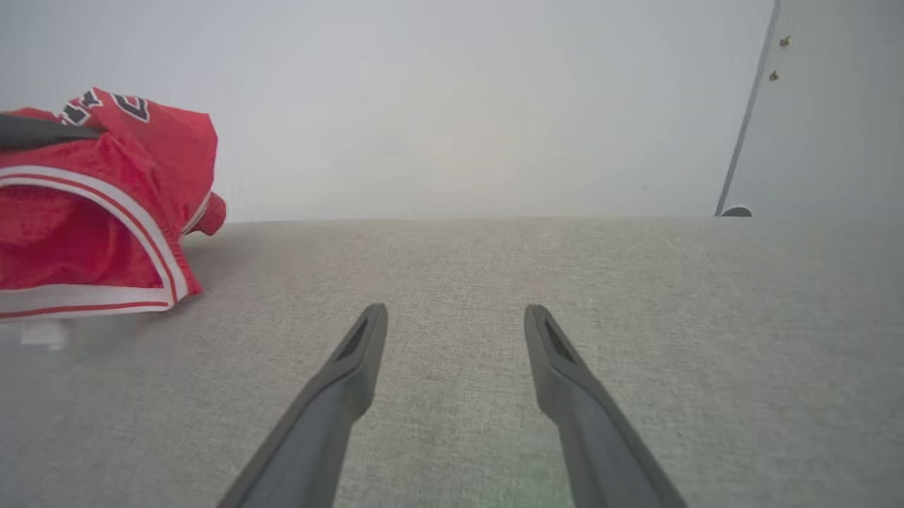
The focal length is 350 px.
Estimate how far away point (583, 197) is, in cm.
51.1
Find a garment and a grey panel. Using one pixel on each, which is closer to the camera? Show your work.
Garment: pixel (92, 211), depth ~ 22.7 cm
Grey panel: pixel (833, 106), depth ~ 42.0 cm
Comparison: 22.7 < 42.0
Answer: garment
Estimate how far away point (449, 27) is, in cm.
43.2
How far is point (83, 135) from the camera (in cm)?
21.8
